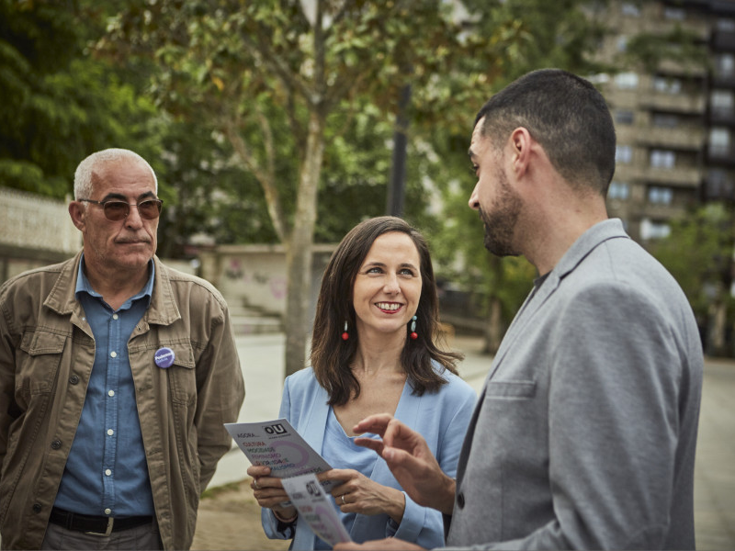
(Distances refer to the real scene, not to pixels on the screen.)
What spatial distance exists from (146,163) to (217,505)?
14.3ft

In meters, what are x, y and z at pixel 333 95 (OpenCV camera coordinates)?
(-0.37, -1.93, 8.77)

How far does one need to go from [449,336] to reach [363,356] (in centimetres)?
3052

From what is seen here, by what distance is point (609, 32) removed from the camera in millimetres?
28169

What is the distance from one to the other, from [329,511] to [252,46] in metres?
7.23

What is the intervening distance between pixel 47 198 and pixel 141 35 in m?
10.1

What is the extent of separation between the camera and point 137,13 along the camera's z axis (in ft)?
27.1

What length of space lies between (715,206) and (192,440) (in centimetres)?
5591

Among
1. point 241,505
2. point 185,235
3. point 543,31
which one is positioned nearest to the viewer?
point 241,505

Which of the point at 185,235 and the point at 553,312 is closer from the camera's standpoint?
the point at 553,312

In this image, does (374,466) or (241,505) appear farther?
(241,505)

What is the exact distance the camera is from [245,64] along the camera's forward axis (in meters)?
8.44

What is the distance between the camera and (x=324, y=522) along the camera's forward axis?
2.08 metres

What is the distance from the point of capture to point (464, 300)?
47.2 metres

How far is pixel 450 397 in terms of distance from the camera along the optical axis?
3.08 metres

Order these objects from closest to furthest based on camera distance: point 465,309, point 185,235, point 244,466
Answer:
point 244,466 → point 185,235 → point 465,309

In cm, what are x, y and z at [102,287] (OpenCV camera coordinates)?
(-104, 5, 319)

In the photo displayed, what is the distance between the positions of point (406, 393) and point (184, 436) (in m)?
0.88

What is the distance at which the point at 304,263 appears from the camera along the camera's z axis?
8.67 m

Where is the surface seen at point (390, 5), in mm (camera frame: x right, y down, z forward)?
(241, -2766, 8350)

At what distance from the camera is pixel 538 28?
26.0 meters

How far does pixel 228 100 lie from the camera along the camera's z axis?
9.42 meters
